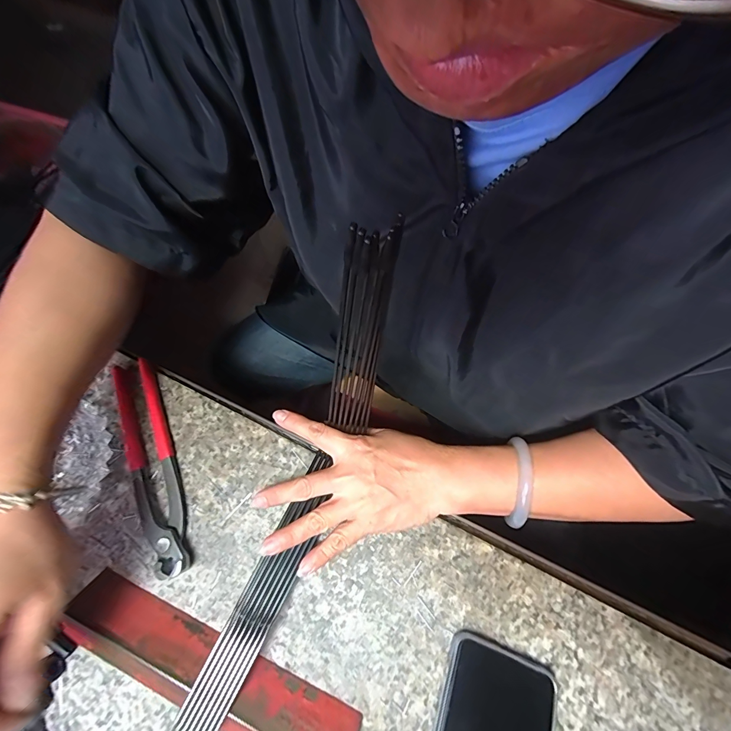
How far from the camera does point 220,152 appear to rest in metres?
0.238

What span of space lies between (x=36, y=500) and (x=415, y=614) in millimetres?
266

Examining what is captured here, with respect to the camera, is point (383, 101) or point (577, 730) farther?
point (577, 730)

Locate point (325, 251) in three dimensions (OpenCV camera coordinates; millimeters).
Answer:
(-32, -92, 280)

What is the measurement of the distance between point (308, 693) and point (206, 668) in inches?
2.94

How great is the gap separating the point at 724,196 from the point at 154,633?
0.424 metres

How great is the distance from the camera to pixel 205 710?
9.03 inches

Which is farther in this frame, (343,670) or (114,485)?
(114,485)

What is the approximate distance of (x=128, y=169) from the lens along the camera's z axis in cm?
23.0

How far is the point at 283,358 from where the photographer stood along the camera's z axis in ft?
1.832

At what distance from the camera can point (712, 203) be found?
0.149m

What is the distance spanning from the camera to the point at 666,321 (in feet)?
0.593

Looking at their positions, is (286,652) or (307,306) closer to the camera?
(286,652)

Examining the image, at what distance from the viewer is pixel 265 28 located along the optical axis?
18.4 cm

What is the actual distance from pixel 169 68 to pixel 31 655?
341mm

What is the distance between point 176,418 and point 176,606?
0.153 meters

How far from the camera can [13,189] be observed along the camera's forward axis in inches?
15.71

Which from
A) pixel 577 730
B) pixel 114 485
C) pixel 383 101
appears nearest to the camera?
pixel 383 101

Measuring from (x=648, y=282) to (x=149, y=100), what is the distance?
0.306 metres

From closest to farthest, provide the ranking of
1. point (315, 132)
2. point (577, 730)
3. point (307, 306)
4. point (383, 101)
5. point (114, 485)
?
1. point (383, 101)
2. point (315, 132)
3. point (577, 730)
4. point (114, 485)
5. point (307, 306)

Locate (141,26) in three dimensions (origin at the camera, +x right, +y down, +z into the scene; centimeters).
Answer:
(-12.5, -18.9, 19.3)

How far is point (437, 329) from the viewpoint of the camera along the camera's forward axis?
0.273m

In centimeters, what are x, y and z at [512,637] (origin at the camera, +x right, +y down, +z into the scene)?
(11.1, 20.5, 26.2)
